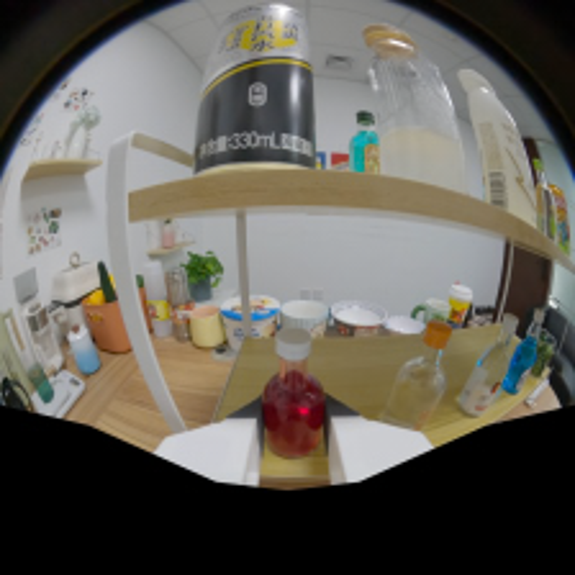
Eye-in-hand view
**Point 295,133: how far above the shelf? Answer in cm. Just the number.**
18.7

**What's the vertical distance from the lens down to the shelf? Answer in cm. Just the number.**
15.3

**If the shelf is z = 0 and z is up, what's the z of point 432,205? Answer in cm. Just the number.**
16.0

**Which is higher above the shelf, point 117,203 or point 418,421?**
point 117,203

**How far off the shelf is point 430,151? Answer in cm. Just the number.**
18.9

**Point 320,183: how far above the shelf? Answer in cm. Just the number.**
16.3

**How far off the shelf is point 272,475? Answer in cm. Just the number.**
0.0

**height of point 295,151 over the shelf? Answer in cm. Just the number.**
17.9

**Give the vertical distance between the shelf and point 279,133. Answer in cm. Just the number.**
18.5

